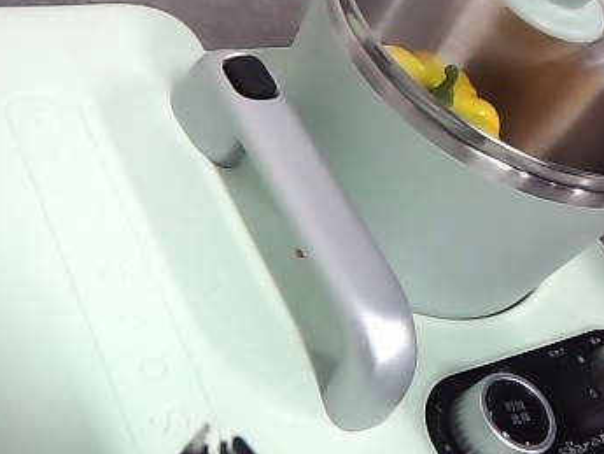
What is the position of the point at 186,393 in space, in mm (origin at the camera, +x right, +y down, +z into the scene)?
(-35, 51, 237)

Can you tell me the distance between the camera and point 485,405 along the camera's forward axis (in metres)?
0.296

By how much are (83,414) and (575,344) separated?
0.757 feet

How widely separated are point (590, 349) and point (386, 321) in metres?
0.162

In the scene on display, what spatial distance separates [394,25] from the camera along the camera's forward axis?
367mm

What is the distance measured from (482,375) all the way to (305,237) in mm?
119

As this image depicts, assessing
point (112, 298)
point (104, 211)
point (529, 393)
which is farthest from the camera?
point (529, 393)

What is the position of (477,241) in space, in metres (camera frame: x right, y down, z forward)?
(0.064, 0.005, 0.304)

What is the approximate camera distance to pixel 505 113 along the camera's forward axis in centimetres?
37.4

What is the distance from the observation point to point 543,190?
0.284 m

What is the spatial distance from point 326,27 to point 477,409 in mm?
153

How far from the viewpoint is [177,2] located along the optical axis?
50.2 centimetres

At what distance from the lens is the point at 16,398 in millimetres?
215

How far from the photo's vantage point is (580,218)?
11.77 inches

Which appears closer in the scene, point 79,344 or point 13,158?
point 79,344

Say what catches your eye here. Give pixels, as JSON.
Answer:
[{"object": "pumpkin", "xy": [438, 85]}]

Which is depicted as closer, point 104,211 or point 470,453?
point 104,211

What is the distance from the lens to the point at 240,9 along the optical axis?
1.714 ft
